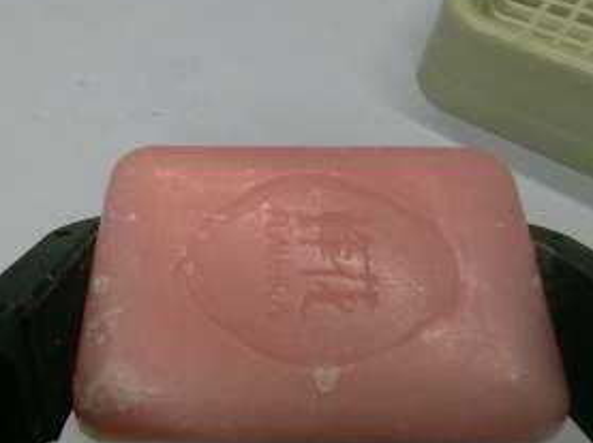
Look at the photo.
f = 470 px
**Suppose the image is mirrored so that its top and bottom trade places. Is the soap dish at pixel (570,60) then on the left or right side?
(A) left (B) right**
(B)

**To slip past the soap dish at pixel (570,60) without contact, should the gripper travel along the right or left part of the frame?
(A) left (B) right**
(A)

